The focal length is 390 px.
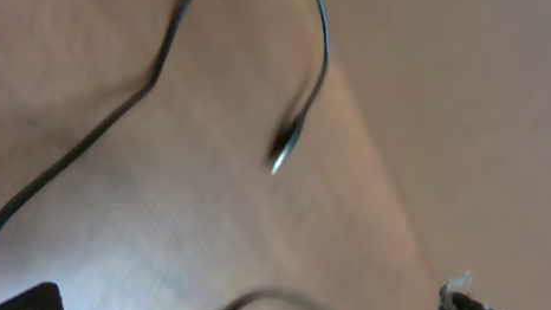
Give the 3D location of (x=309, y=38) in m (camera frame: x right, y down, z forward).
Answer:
(0.030, -0.107, 0.362)

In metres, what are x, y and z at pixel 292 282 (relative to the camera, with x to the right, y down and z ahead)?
(0.014, 0.106, 0.316)

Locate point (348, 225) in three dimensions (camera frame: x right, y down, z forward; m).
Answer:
(0.070, 0.068, 0.372)

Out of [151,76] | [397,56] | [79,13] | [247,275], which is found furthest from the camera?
[397,56]

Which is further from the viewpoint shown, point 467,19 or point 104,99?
point 467,19

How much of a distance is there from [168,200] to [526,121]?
28.8 cm

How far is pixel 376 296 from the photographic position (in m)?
0.392

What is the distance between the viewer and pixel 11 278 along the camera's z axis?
18.5cm

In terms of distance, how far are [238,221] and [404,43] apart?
21.1cm

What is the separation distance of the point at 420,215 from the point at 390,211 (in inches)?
1.55

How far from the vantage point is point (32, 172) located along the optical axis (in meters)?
0.197

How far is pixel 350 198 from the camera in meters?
0.380

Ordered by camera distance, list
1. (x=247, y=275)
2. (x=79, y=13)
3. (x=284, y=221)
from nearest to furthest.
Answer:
(x=79, y=13) → (x=247, y=275) → (x=284, y=221)

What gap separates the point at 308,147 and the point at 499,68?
6.40 inches

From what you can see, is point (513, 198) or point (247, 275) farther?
point (513, 198)

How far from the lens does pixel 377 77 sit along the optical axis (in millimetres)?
376

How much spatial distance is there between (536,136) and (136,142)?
31.1 centimetres

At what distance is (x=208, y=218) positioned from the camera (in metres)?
0.268

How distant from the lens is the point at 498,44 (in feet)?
0.993

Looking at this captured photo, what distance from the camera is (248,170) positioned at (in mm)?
297

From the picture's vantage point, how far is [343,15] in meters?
0.363

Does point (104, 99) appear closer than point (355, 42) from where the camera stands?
Yes

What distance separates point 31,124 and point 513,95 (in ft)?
1.121
